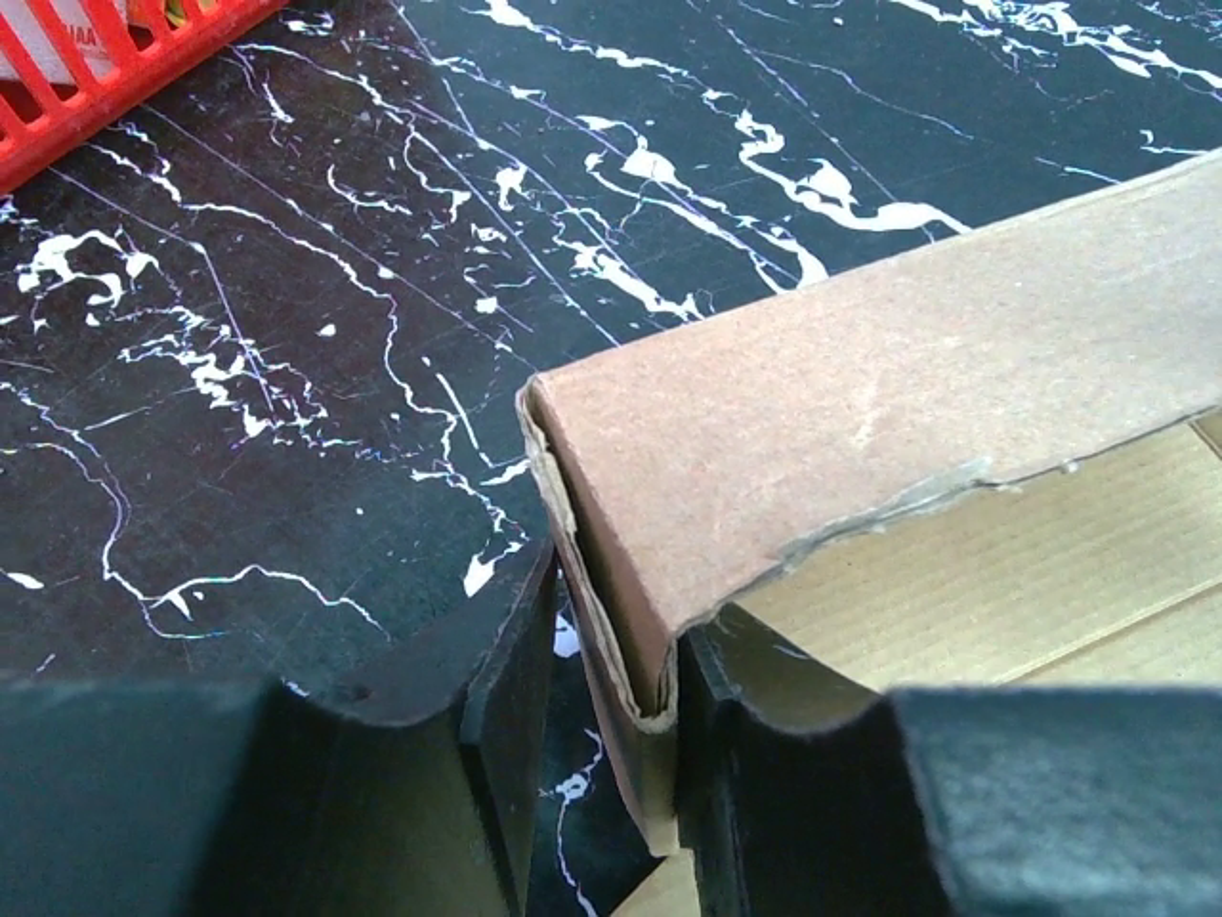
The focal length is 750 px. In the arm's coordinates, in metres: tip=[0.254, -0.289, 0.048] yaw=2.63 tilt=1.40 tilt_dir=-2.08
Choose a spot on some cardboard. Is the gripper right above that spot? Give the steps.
Cardboard: at (837, 453)
Going straight down, the gripper lands at: (604, 561)
Offset right in the image ~ 0.030 m
Offset up in the image ~ -0.012 m, after correcting for the viewing angle (in raw pixels, the point is above the landing spot)
Image right, in the arm's axes = (cos(yaw), sin(yaw)) = (cos(2.63), sin(2.63)) = (-0.872, 0.490)
Image up, in the arm's axes = (-sin(yaw), cos(yaw)) = (-0.490, -0.872)
Move = offset right * image right + offset up * image up = 0.030 * (-0.872, 0.490) + (-0.012) * (-0.490, -0.872) = (-0.020, 0.025) m
Target = tip + move = (0.254, -0.289) + (-0.020, 0.025) = (0.234, -0.264) m
Length of the move = sqrt((-0.020)**2 + 0.025**2) = 0.032 m
Lined up (within 0.02 m)? 0.032 >= 0.02, so no
